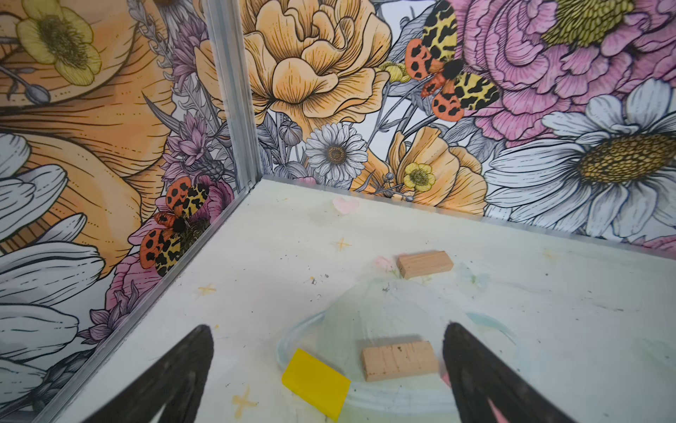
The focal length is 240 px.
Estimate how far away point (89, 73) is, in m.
0.240
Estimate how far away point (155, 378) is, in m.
0.066
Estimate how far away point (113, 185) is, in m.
0.279
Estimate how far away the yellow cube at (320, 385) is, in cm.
21.5
